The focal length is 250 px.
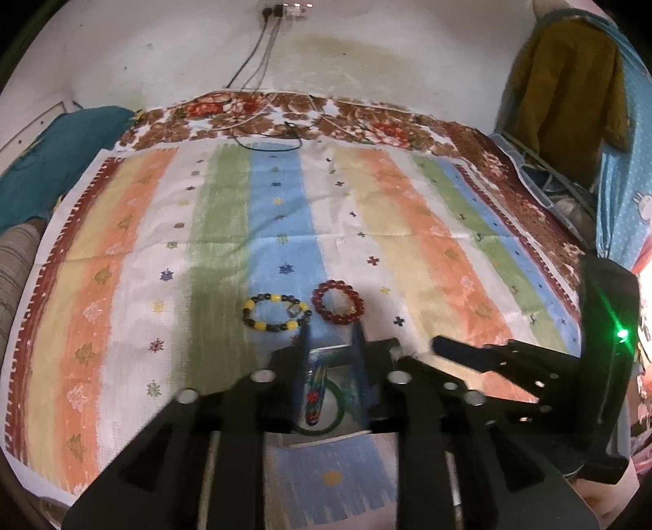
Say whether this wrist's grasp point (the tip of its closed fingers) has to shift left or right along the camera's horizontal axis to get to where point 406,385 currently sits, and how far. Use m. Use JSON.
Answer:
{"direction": "right", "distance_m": 0.024}

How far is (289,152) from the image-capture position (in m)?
0.608

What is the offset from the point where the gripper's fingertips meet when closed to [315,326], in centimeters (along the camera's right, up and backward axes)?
(-1.9, -4.1, -19.4)

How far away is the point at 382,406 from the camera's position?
0.066 m

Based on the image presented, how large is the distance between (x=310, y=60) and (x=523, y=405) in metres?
1.062

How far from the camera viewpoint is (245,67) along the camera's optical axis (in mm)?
663

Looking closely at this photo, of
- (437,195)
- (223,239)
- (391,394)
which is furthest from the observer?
(437,195)

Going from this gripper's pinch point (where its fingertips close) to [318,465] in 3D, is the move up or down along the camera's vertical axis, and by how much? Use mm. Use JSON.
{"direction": "down", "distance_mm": 171}

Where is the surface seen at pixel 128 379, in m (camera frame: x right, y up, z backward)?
(-0.245, -0.134, -0.209)

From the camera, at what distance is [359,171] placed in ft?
1.995

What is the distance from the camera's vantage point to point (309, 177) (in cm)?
54.5

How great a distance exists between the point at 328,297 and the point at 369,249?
0.411ft

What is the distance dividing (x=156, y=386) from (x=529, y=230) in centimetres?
103.7

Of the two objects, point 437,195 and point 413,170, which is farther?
point 413,170

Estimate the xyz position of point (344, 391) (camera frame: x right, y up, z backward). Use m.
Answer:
(0.017, -0.145, -0.272)

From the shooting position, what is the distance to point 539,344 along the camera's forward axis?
1.180 feet

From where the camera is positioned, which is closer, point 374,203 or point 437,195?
point 374,203

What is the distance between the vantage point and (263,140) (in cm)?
64.4

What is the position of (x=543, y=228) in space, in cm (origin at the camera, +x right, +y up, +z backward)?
(81.6, 15.5, -69.0)

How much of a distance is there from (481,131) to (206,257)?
4.666ft

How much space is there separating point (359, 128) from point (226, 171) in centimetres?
51.5

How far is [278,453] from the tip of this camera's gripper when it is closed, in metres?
0.183

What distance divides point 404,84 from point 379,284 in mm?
954

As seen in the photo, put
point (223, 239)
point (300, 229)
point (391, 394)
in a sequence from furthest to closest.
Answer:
point (300, 229) → point (223, 239) → point (391, 394)

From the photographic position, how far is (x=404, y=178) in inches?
25.28

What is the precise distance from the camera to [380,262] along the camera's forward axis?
41.5 centimetres

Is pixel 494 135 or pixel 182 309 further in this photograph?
pixel 494 135
